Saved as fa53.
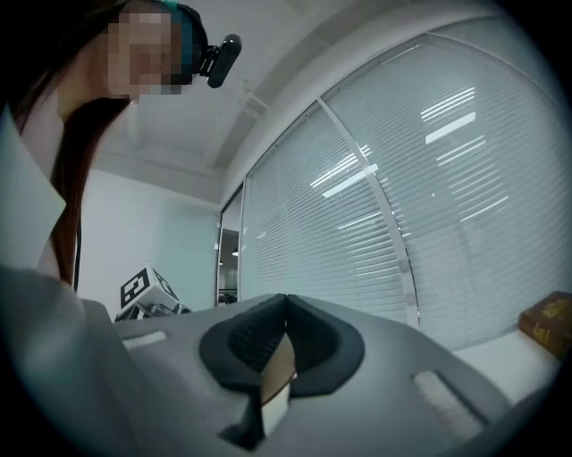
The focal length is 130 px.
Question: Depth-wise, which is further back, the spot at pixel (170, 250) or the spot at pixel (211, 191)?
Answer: spot at pixel (211, 191)

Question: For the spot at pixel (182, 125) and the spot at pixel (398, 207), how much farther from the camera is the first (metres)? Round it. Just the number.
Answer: 1.1

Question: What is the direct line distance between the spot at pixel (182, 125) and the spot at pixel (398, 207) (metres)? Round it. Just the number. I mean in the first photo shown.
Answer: 2.7

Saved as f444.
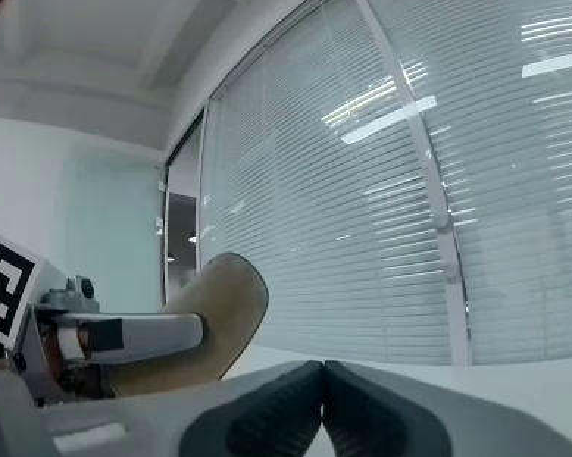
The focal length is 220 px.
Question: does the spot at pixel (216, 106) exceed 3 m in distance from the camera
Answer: no

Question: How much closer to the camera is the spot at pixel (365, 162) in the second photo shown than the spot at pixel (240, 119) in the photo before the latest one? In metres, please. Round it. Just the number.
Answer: 1.1

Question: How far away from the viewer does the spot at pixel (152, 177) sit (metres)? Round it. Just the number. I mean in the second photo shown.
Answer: 1.8

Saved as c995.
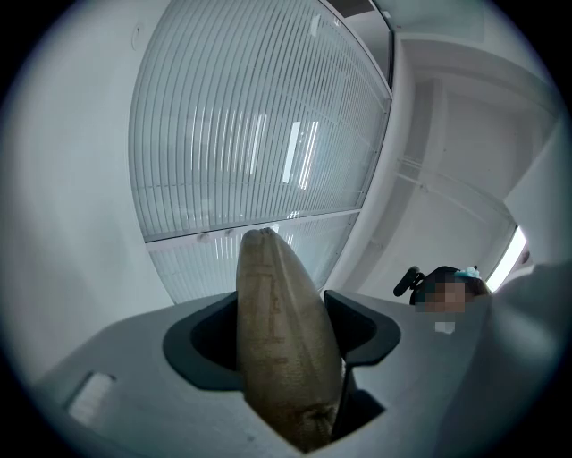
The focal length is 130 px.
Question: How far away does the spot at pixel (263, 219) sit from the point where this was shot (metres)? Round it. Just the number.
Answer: 0.5

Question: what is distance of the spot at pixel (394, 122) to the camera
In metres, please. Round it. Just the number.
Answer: 0.8

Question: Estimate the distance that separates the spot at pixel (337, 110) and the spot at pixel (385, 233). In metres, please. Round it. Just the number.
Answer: 1.9

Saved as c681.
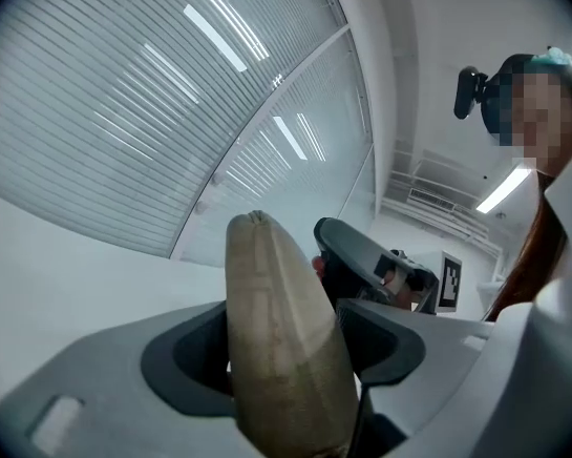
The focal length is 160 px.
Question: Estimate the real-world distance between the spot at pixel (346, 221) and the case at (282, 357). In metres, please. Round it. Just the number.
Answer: 1.5

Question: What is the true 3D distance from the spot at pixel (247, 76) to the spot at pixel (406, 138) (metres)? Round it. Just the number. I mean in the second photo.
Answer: 1.0

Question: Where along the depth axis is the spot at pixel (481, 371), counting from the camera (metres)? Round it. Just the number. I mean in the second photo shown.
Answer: 0.2

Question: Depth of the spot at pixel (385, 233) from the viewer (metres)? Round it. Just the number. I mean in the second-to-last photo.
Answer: 1.8

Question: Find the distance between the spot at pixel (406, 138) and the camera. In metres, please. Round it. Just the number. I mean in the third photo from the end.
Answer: 0.4

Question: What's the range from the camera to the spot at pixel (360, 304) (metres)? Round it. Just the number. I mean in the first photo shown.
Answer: 0.4

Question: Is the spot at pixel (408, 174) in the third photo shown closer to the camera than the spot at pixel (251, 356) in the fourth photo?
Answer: no

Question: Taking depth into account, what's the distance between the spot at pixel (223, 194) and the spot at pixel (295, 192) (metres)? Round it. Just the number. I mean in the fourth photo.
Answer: 0.4

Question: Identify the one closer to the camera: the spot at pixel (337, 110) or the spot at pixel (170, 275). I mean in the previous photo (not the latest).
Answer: spot at pixel (170, 275)

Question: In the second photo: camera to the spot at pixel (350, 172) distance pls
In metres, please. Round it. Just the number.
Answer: 0.6

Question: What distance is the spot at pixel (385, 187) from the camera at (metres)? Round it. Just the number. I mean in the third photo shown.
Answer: 1.4

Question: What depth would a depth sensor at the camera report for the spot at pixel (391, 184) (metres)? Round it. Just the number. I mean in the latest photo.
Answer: 3.1

